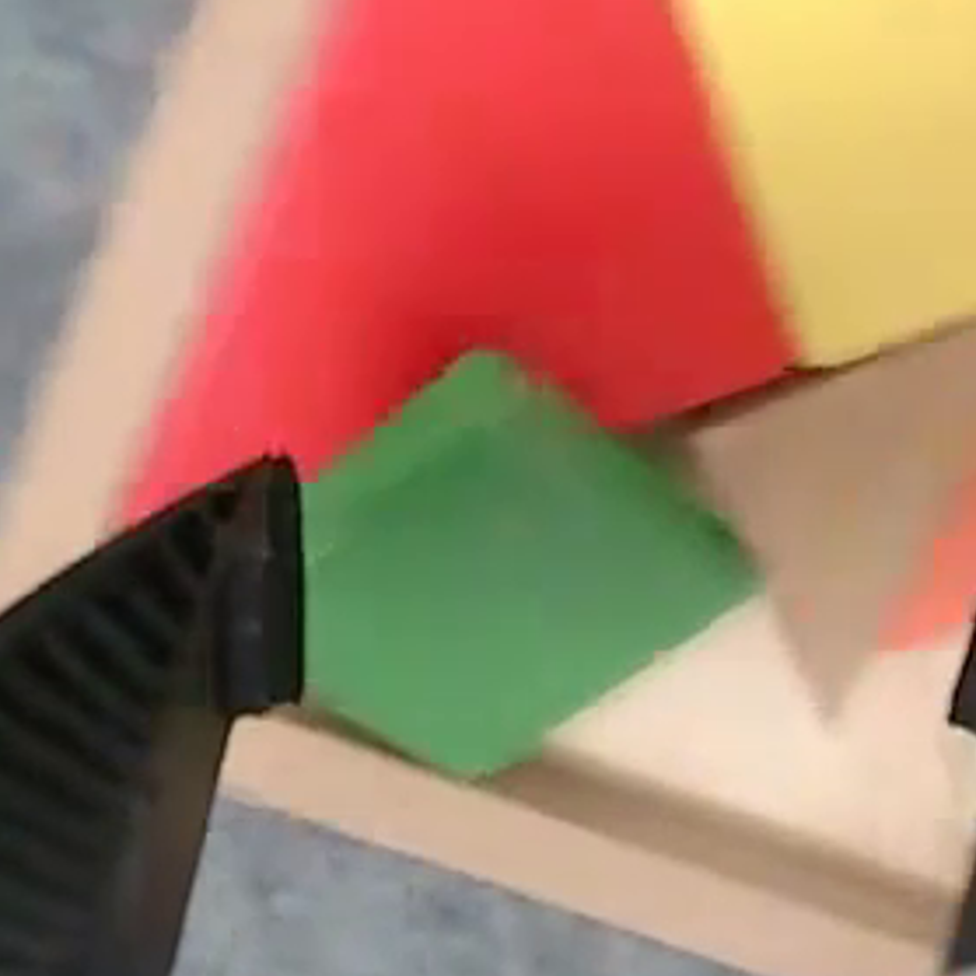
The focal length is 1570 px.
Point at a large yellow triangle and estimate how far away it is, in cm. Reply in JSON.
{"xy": [970, 12], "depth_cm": 12.7}
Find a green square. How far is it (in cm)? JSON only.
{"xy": [501, 561], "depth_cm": 13.4}
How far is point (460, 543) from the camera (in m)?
0.13
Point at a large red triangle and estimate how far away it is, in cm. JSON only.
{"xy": [467, 138], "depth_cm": 13.0}
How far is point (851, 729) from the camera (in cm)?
16.1
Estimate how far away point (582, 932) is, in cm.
17.0
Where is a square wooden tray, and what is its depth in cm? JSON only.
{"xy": [190, 173], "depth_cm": 13.1}
